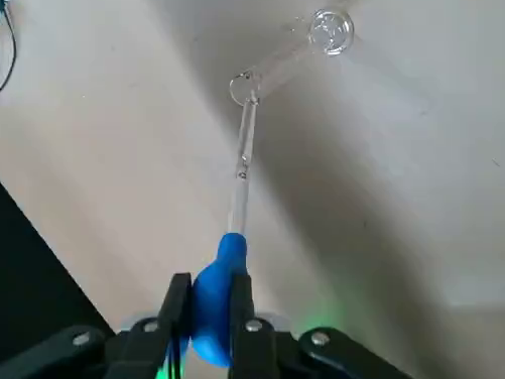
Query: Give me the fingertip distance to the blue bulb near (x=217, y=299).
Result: 1.5 cm.
